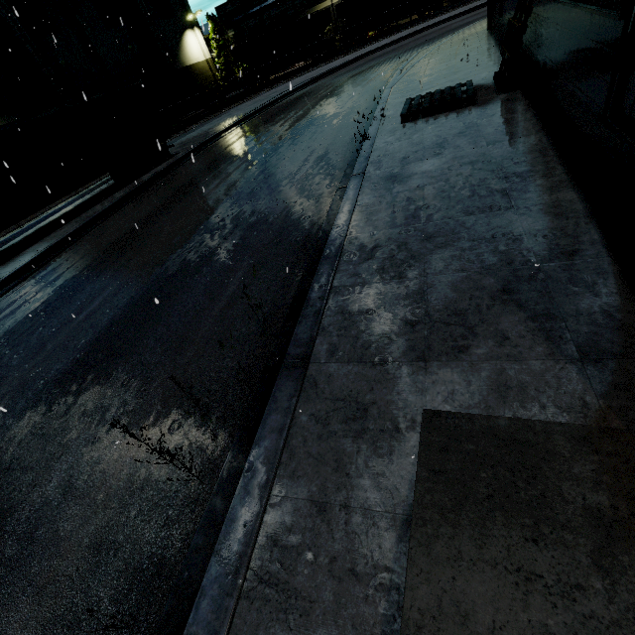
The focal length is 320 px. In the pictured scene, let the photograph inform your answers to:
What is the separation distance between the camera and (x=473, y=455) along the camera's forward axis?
2.36 metres

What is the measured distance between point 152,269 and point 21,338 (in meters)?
3.17

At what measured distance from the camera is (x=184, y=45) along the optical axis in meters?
45.5

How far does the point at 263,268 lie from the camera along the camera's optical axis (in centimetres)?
610

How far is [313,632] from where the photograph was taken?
1.97m

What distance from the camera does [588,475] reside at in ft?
6.77

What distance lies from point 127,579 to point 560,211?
6266 millimetres

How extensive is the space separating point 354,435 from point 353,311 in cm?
165

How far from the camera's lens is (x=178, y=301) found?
620cm

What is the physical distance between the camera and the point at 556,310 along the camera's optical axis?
3.12 m

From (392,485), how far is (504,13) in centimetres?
1763

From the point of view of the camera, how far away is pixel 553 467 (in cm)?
215

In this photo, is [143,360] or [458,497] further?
[143,360]

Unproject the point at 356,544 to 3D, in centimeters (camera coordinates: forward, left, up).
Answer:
(223, -28, -159)

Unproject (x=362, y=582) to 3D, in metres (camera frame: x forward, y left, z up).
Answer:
(2.07, -0.29, -1.73)

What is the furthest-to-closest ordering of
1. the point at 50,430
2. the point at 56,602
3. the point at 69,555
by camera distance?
1. the point at 50,430
2. the point at 69,555
3. the point at 56,602

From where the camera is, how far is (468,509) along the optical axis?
2080mm

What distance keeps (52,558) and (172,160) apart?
1936cm

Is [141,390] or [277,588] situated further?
[141,390]

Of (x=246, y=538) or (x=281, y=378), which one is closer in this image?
(x=246, y=538)

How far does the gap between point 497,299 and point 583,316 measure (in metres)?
0.74

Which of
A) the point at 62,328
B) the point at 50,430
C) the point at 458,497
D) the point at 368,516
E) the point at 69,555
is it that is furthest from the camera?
the point at 62,328

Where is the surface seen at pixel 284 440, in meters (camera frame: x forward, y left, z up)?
(2.98, 0.31, -1.15)
